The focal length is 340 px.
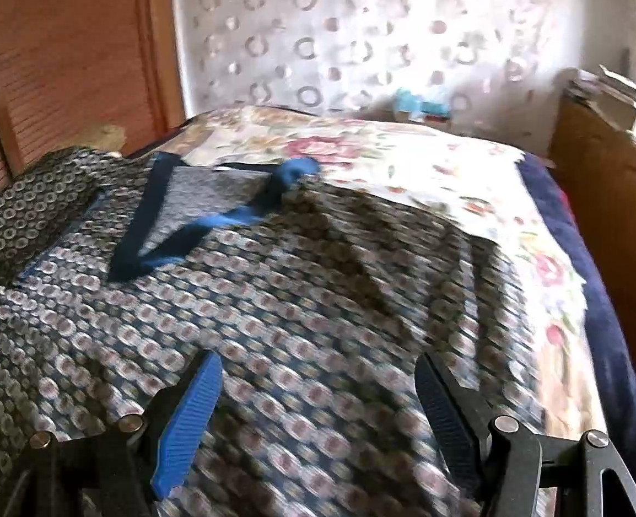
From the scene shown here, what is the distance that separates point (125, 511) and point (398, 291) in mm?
227

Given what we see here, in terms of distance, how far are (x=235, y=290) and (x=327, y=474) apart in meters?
0.155

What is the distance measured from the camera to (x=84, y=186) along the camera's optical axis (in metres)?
0.371

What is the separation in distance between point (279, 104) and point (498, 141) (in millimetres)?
1354

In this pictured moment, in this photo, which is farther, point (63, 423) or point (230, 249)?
point (230, 249)

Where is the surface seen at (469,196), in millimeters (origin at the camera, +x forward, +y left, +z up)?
(885, -422, 176)

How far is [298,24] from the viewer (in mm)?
1637

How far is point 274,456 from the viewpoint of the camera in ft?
0.536

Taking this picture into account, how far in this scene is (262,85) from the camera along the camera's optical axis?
1.927 meters

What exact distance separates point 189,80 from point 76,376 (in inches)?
91.00

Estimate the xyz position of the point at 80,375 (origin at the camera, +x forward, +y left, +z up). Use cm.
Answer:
(19.1, 17.0, -8.1)

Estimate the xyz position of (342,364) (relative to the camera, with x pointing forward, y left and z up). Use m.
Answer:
(0.209, -0.015, -0.066)

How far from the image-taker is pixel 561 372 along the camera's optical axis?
0.463 meters

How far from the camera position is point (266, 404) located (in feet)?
0.618

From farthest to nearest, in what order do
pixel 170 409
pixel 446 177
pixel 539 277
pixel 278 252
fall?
pixel 446 177 → pixel 539 277 → pixel 278 252 → pixel 170 409

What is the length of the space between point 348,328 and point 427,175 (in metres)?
0.853

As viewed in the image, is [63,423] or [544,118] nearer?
[63,423]

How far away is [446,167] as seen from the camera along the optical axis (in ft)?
3.334

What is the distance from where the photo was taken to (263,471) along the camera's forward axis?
156 millimetres

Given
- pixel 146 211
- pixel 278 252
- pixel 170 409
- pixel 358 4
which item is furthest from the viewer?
pixel 358 4

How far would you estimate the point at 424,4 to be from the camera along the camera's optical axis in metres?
1.406

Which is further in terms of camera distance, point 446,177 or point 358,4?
point 358,4

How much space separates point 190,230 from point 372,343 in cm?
20.3
